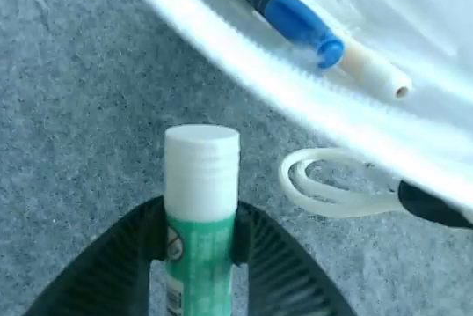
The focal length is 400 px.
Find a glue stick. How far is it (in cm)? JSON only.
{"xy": [200, 152], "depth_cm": 10.1}
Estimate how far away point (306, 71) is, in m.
0.25
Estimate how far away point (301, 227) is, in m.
0.23
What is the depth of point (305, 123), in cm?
24.6
